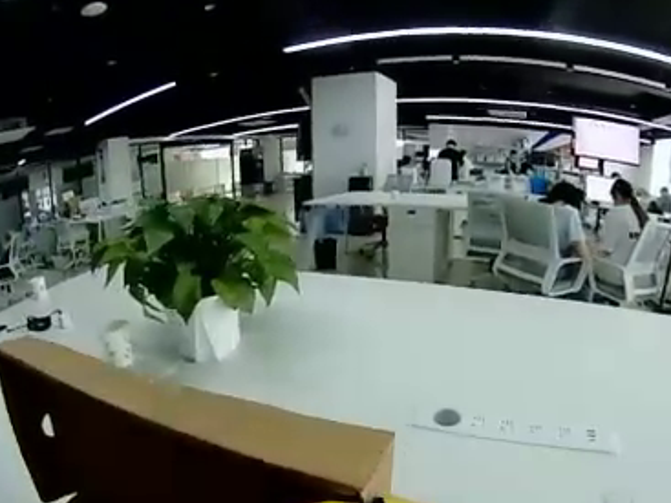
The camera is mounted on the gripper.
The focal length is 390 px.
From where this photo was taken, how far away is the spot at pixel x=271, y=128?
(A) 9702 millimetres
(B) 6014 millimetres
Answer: B
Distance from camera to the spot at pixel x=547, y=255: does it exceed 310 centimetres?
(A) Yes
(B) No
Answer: B
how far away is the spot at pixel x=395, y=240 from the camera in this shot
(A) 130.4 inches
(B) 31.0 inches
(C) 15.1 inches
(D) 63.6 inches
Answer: A
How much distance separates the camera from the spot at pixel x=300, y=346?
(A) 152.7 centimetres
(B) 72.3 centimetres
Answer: B
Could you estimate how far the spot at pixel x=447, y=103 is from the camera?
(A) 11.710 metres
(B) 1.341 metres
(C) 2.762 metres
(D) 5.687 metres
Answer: D
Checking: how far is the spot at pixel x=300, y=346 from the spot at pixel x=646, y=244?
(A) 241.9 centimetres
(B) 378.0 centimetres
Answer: A
